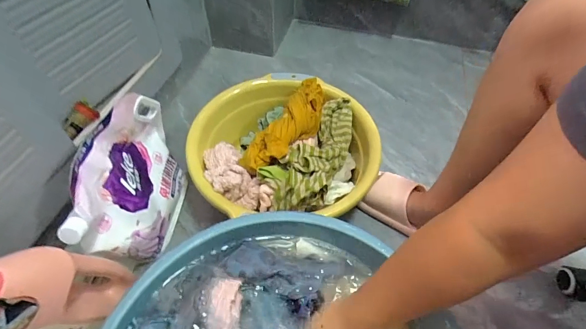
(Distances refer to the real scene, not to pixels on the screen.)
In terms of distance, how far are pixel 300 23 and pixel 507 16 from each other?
0.676 meters

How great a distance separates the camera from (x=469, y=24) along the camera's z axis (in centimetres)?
107.0

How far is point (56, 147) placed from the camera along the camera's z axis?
0.547 metres

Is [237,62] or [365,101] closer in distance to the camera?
[365,101]

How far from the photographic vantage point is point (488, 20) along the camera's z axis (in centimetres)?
106.3

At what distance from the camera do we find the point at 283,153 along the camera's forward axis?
0.571 m

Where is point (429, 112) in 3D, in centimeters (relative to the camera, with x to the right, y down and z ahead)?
(35.9, -13.7, 85.2)

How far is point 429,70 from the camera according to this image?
3.372 feet

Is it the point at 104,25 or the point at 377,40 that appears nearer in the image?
the point at 104,25

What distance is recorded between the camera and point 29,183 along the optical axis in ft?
1.747

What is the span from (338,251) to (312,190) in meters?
0.105

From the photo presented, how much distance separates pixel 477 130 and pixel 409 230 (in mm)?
265

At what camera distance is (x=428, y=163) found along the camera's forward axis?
78.5 cm

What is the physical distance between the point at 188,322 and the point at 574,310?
660 mm

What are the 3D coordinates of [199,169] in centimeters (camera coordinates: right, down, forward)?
(-16.5, 0.8, 57.0)

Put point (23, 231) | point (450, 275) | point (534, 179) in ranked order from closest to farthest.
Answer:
point (534, 179) < point (450, 275) < point (23, 231)

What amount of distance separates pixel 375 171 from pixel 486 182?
311mm

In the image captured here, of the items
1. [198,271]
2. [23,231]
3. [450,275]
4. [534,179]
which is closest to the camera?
[534,179]

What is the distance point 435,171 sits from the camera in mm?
777

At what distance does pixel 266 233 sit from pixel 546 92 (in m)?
0.397

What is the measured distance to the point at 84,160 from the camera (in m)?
0.461

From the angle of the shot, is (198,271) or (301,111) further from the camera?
(301,111)

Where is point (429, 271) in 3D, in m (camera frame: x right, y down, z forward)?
(0.133, 0.105, 0.317)
